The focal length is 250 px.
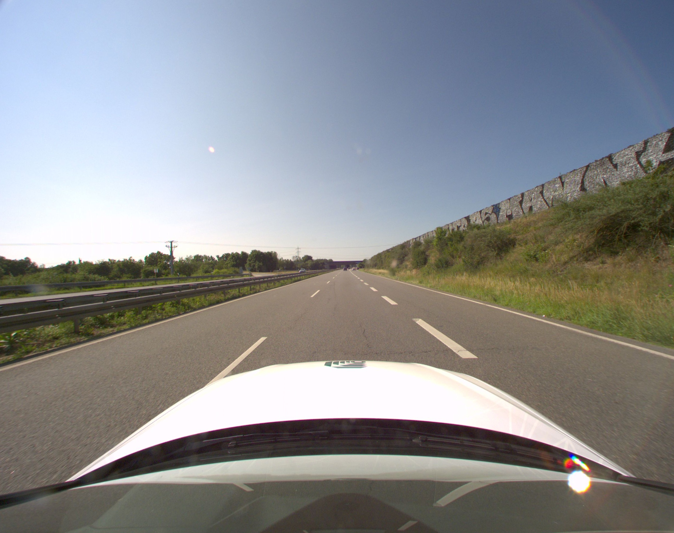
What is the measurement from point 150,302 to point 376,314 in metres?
7.66

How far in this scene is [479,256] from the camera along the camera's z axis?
19.6 m

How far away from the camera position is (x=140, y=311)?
9.14 m

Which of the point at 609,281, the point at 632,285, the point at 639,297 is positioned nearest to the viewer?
the point at 639,297

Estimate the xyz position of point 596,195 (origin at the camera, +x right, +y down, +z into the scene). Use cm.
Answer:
(1115, -300, 1102)

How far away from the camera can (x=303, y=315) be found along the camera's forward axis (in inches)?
325

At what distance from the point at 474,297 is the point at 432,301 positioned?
2461 millimetres

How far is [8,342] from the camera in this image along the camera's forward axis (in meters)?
5.40

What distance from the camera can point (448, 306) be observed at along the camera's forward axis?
31.7 feet

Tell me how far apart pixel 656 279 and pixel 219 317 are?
14101 millimetres

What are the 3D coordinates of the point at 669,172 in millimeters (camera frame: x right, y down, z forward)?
(13929, -3889, 10724)

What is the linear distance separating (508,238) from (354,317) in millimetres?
16287

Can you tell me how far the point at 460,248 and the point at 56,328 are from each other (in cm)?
2904

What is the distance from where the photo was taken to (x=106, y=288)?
915 inches

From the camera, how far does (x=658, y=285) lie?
7.77 metres

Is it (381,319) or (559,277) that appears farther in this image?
(559,277)

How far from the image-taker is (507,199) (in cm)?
2320

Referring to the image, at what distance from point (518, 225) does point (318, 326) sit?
792 inches

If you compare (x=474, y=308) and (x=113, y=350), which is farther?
(x=474, y=308)

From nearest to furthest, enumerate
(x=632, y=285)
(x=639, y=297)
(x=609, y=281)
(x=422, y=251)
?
(x=639, y=297)
(x=632, y=285)
(x=609, y=281)
(x=422, y=251)

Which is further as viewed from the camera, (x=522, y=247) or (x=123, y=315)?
(x=522, y=247)

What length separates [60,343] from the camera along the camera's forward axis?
5.77 m

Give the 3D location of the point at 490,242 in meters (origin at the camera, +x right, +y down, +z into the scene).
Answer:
(11.25, -1.66, 19.12)
